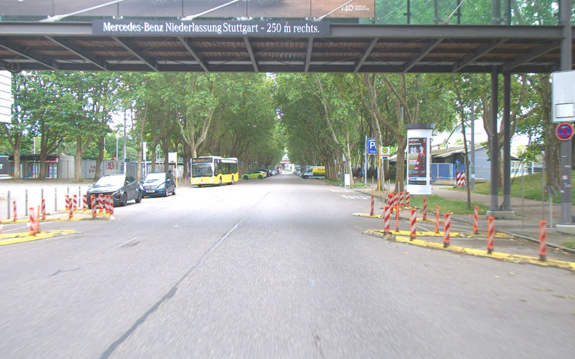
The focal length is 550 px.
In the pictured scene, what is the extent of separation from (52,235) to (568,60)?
53.4 feet

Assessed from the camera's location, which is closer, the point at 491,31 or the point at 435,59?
the point at 491,31

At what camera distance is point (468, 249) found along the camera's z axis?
11.0 m

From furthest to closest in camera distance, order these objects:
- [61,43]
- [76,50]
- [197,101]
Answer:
[197,101]
[76,50]
[61,43]

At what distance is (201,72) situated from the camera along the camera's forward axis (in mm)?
18905

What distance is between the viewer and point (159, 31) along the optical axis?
45.4 ft

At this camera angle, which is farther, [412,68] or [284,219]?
[412,68]

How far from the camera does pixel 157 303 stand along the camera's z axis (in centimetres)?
643

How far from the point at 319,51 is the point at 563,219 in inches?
379

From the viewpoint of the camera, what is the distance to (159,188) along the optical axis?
117 ft

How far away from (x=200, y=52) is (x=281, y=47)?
8.09 feet

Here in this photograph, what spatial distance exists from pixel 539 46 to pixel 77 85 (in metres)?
57.3

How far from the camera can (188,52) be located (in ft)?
53.9

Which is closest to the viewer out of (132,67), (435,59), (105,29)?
(105,29)

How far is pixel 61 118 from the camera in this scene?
61.5 metres

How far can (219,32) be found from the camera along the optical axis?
45.3ft

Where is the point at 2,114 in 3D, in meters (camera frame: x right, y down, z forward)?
(-16.13, -3.51, 31.30)

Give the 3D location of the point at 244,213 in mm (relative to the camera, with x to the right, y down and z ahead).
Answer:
(-1514, 1156, 19531)

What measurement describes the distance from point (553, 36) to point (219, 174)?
152 feet

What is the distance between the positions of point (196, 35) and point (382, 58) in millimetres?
6568

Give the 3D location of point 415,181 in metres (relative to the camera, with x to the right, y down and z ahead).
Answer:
(7.25, 0.09, 30.79)

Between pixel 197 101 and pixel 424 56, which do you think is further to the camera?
pixel 197 101

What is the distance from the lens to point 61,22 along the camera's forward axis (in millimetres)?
13970
